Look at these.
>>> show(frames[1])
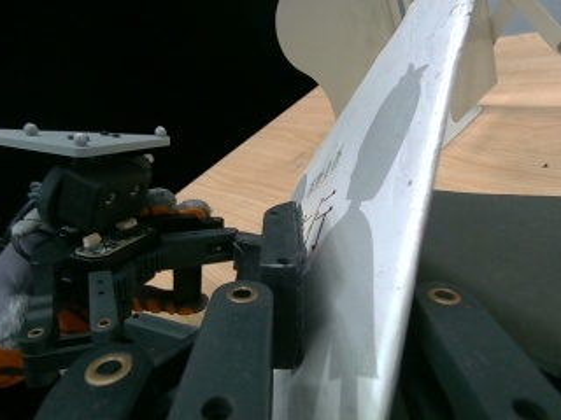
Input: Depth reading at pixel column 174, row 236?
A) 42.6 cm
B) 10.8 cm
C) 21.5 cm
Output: C)
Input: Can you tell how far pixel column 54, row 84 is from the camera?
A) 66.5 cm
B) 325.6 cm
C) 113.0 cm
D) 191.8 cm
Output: A)
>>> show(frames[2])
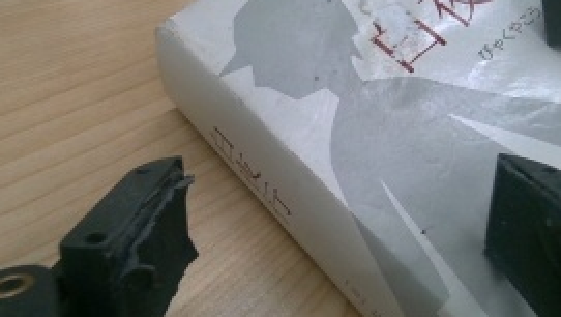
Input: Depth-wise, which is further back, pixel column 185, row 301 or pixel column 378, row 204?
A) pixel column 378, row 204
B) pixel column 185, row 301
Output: B)
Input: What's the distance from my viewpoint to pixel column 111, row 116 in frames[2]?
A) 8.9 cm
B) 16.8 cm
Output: B)
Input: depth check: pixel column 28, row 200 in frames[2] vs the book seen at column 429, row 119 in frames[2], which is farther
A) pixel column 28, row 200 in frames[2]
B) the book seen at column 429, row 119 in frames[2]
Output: A)
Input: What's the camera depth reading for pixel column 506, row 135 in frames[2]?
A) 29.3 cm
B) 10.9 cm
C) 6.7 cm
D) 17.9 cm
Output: B)
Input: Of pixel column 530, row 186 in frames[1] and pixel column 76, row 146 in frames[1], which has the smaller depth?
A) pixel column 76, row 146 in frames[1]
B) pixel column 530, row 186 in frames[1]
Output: A)
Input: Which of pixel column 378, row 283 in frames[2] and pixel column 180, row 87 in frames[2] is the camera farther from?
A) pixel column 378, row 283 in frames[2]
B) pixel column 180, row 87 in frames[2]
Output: B)
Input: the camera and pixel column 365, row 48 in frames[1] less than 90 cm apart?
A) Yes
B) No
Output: A)
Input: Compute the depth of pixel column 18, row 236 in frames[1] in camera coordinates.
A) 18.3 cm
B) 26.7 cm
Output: A)
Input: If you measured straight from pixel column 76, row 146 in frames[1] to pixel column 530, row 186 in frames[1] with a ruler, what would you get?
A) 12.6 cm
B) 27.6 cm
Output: B)
